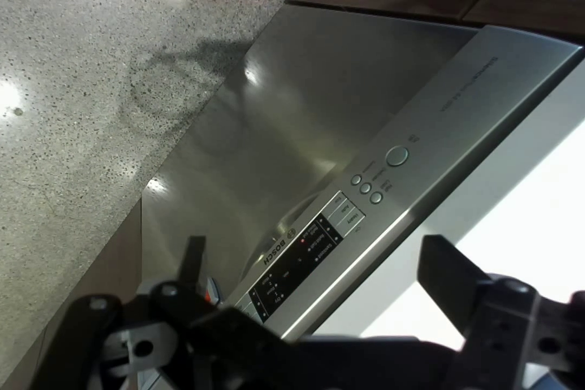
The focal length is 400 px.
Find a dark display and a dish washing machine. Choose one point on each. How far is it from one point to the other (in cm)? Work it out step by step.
Dark display: at (318, 239), depth ≈ 39.6 cm
Dish washing machine: at (364, 106), depth ≈ 47.5 cm
Difference across the image ≈ 16.6 cm
Depth difference = 47.5 - 39.6 = 7.9 cm
Straight-line distance = √(difference across the image² + depth difference²) = √(16.6² + 7.9²) = 18.4 cm
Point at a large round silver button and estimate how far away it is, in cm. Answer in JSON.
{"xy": [398, 155], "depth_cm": 37.2}
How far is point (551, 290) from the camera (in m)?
0.357
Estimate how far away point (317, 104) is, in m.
0.566
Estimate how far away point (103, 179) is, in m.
1.106
